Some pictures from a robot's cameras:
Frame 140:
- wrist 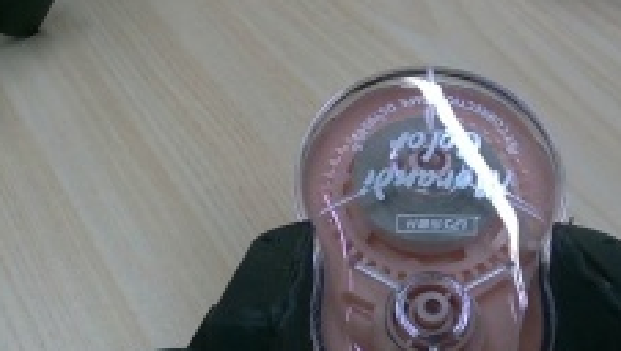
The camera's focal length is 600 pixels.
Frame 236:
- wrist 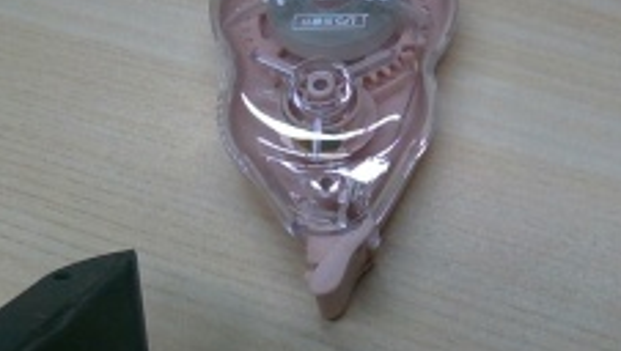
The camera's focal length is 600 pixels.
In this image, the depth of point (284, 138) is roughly 11.3 centimetres.
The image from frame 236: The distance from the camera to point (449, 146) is 12.1 centimetres.
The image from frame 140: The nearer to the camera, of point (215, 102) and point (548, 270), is point (548, 270).
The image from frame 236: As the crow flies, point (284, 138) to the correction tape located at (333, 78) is 1.5 centimetres.
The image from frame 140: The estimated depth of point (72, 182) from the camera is 19.0 centimetres.
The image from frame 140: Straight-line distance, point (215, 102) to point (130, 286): 6.8 centimetres.
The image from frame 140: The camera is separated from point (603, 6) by 21.7 centimetres.
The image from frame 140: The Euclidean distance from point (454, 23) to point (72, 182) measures 13.9 centimetres.
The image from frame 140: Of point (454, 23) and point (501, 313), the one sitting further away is point (454, 23).
